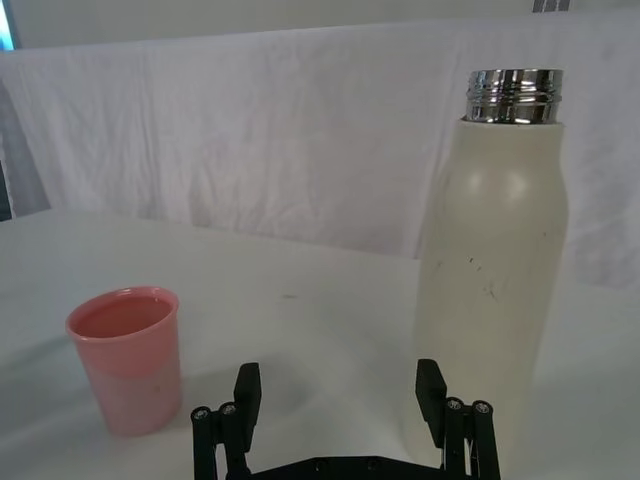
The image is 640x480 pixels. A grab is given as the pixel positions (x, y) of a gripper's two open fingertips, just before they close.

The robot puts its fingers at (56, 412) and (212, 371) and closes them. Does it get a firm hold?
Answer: No

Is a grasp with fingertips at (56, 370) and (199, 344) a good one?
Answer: Yes

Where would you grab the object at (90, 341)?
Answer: [[56, 369], [198, 329]]

